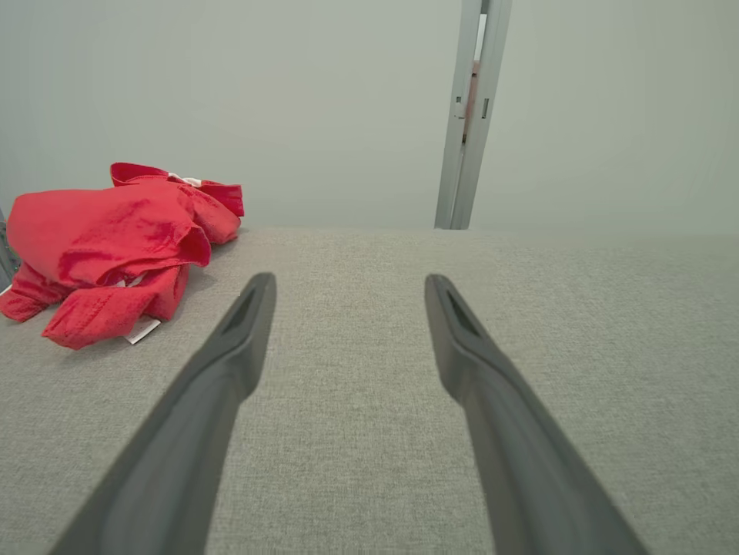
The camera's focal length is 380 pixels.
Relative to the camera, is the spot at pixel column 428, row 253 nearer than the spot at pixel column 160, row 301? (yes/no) No
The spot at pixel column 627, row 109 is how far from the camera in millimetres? The range from the camera to the spot at pixel column 627, row 109 is 704 millimetres.
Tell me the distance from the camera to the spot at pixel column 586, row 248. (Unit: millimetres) The picture puts the spot at pixel column 586, row 248 at a depth of 456 millimetres.
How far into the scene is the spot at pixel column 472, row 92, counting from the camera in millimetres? The range from the camera to the spot at pixel column 472, row 92 is 685 millimetres.
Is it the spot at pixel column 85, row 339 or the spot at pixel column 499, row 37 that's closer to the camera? Checking the spot at pixel column 85, row 339 against the spot at pixel column 499, row 37, the one with less depth is the spot at pixel column 85, row 339.
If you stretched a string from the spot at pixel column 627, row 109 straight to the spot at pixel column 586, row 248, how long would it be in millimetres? The Euclidean distance from the spot at pixel column 627, row 109 to the spot at pixel column 586, row 248 measures 435 millimetres.
